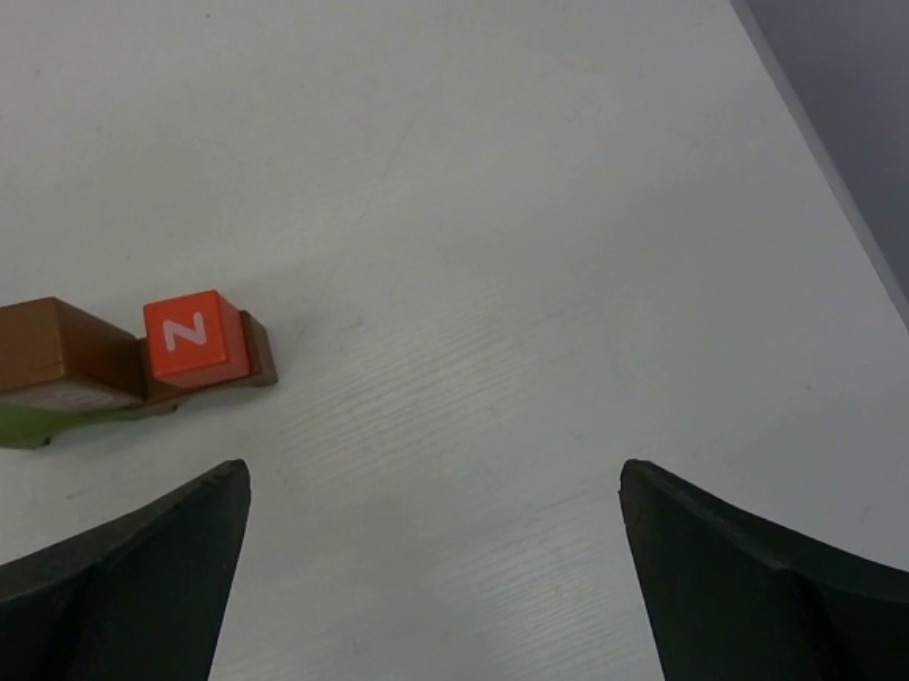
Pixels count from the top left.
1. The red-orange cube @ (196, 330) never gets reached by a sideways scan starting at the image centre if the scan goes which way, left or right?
right
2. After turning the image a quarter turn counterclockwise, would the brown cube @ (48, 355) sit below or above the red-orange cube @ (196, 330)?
below
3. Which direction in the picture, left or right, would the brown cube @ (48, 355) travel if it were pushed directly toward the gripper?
right
